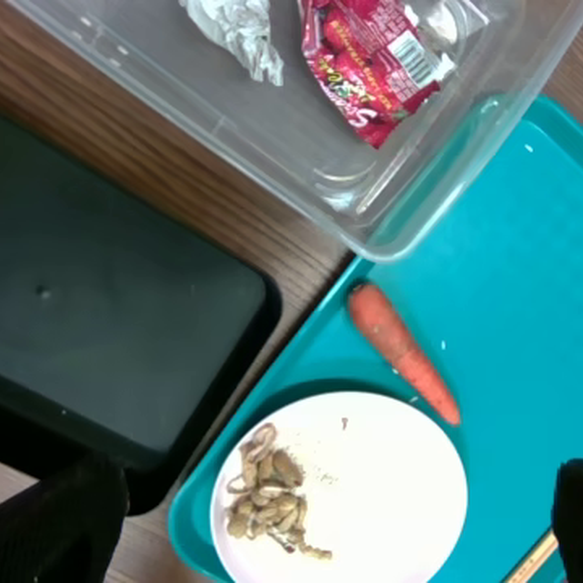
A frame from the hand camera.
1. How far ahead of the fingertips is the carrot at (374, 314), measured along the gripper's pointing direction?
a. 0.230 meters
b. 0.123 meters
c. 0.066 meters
a
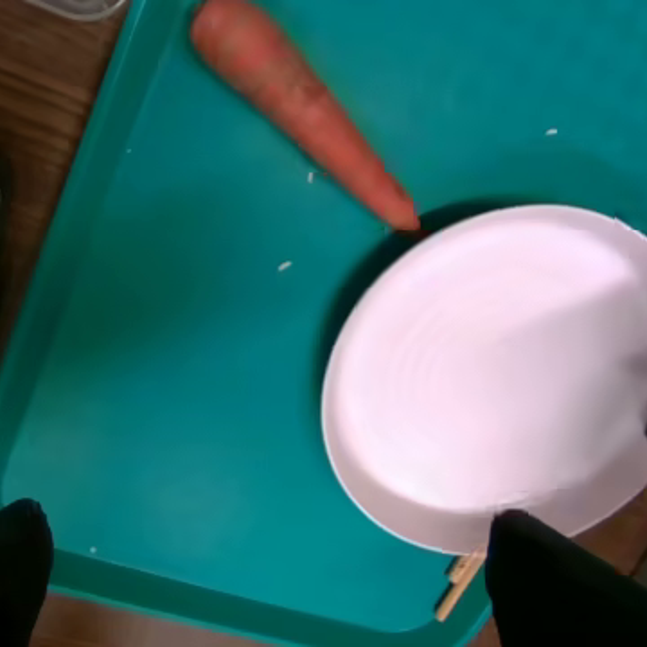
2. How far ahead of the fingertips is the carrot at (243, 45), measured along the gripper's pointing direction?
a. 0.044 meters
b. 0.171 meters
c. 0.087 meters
b
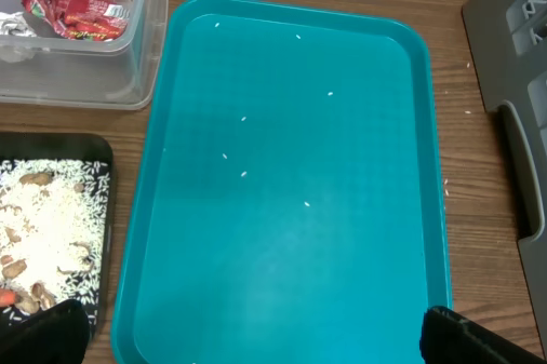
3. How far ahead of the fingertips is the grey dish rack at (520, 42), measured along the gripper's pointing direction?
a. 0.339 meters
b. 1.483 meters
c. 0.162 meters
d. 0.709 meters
a
